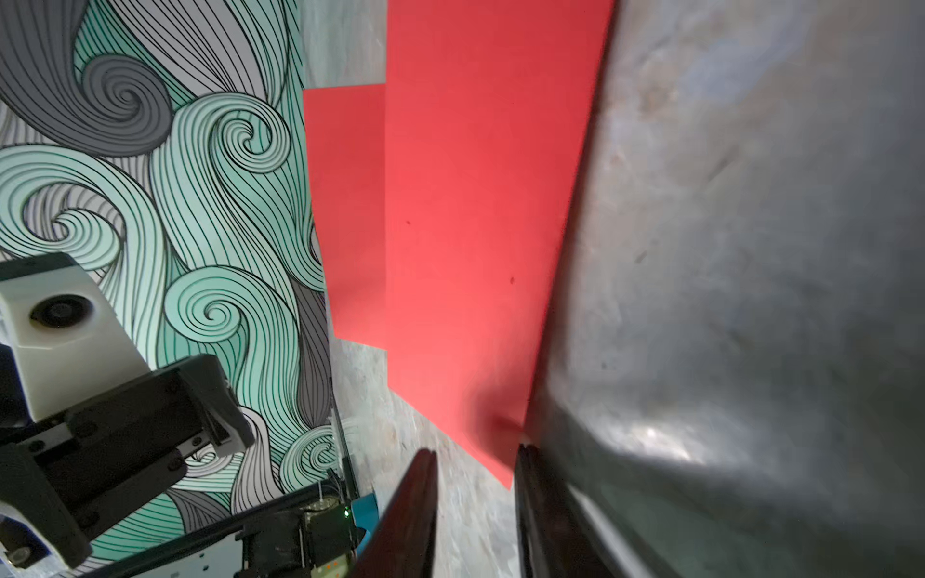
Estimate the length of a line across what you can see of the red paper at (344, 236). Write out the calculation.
True span ≈ 11.4 cm
Edge pixels: (343, 87), (345, 339)
Span in the image = √((345 − 343)² + (339 − 87)²) = 252 px
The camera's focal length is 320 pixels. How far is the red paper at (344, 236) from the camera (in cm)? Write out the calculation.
Depth = focal length × true span / span in the image = 320 × 11.4 / 252 = 14.5 cm
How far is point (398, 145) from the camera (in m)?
0.11
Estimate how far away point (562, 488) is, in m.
0.08
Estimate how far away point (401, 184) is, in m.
0.11
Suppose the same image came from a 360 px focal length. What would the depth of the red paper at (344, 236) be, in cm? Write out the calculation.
Depth = focal length × true span / span in the image = 360 × 11.4 / 252 = 16.3 cm
